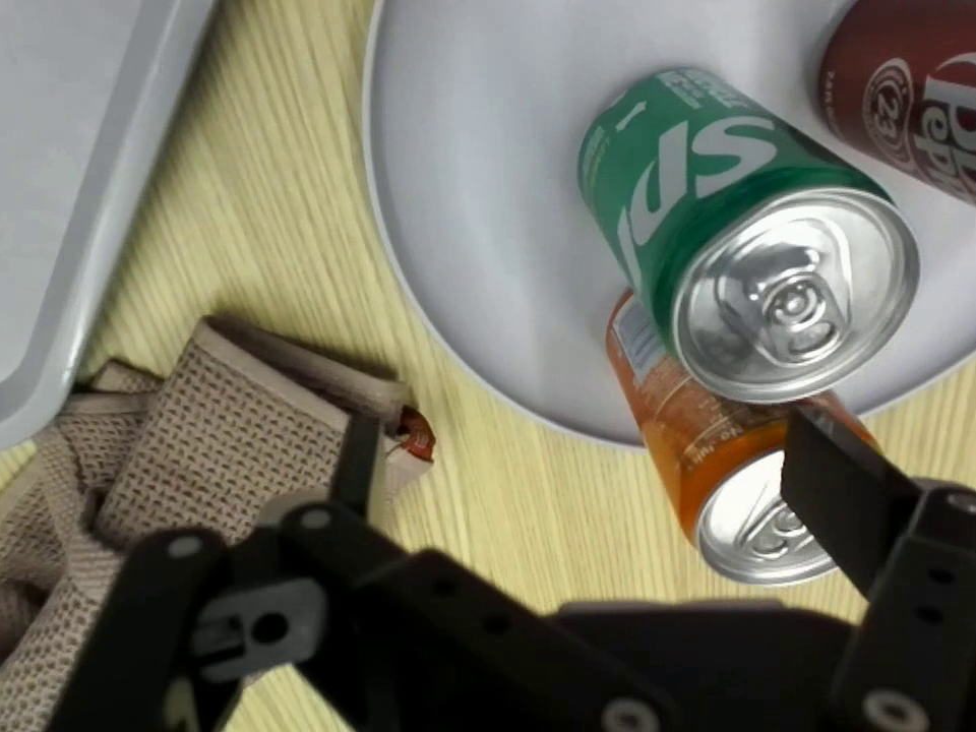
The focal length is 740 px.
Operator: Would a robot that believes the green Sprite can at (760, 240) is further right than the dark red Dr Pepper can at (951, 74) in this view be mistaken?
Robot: Yes
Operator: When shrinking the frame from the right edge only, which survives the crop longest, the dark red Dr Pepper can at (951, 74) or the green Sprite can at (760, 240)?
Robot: The green Sprite can
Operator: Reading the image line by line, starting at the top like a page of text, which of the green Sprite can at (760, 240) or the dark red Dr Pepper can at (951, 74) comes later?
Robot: The green Sprite can
